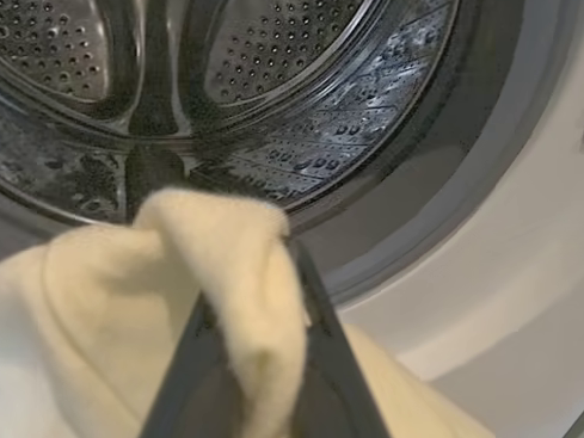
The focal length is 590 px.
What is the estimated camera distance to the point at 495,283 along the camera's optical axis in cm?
34.6

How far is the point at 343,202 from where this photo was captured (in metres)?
0.343

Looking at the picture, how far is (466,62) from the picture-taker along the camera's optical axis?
0.280 m

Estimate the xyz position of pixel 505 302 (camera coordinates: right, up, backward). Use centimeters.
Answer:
(12.3, -4.8, -35.0)

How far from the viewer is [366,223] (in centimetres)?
32.5

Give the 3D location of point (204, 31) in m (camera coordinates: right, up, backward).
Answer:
(-0.083, 0.177, -0.542)

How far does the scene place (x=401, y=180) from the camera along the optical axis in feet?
1.038

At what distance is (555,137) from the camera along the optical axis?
28.5 centimetres

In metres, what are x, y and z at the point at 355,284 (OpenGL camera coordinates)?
(0.035, -0.037, -0.333)

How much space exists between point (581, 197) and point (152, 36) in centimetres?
39.6

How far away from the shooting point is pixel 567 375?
40.3 cm

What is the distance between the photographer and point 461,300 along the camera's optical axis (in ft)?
1.158

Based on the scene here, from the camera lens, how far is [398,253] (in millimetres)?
321
